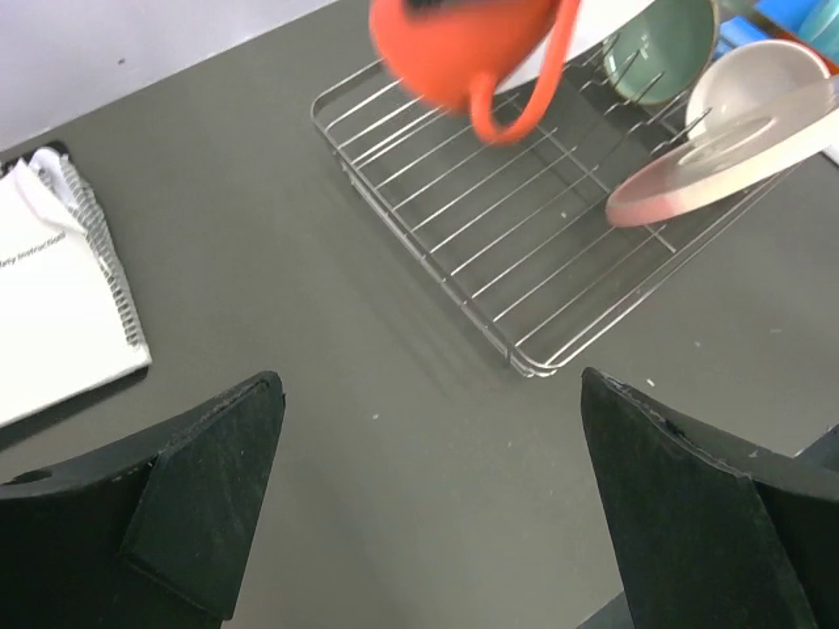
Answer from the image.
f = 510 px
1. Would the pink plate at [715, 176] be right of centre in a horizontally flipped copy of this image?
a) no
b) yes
a)
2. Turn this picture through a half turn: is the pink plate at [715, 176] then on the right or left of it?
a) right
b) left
b)
